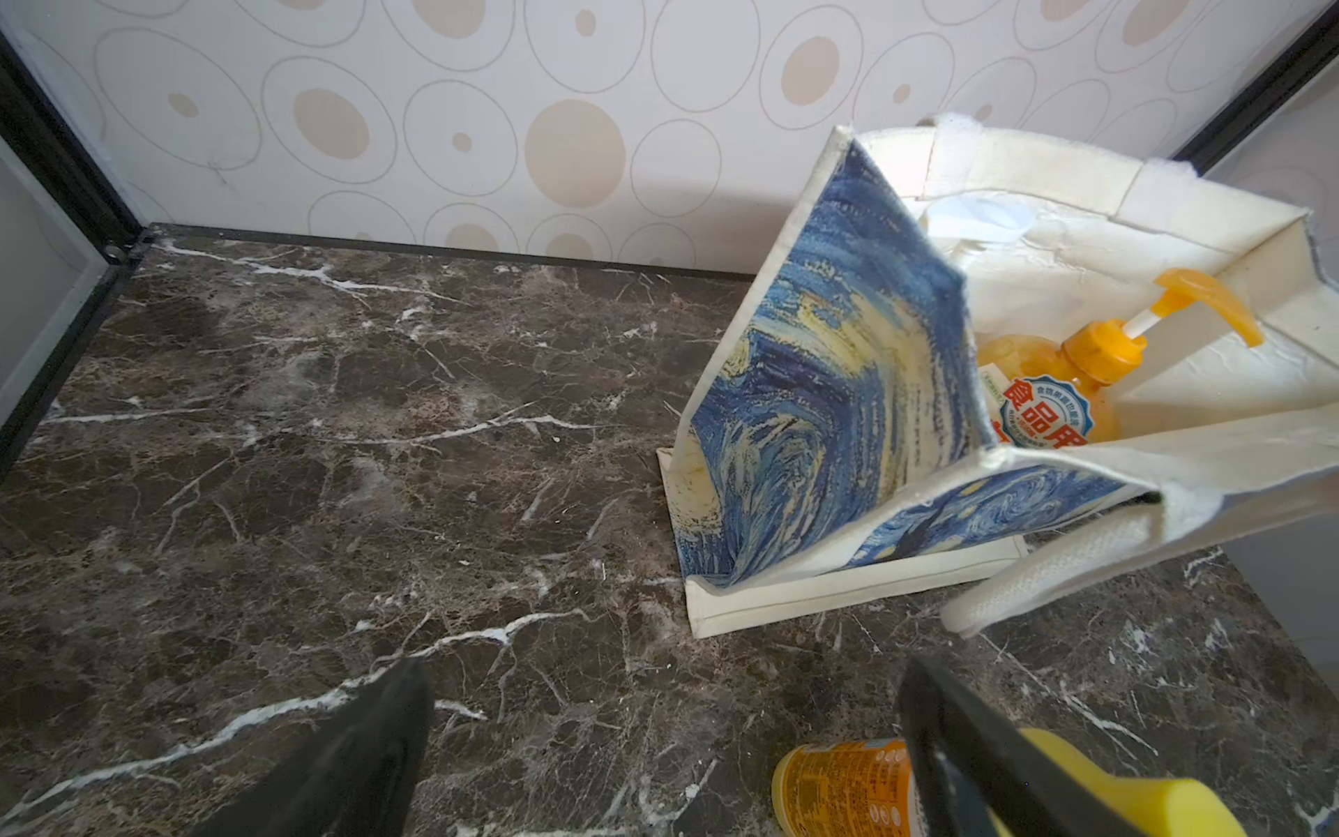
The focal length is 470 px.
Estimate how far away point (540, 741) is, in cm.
29.9
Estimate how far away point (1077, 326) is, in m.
0.361
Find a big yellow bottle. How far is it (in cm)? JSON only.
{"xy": [844, 792], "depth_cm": 23.7}
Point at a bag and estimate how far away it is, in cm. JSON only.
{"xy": [848, 489], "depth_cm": 20.3}
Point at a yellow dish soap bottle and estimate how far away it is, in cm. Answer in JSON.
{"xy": [1043, 379], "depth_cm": 29.7}
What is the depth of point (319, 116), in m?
0.425
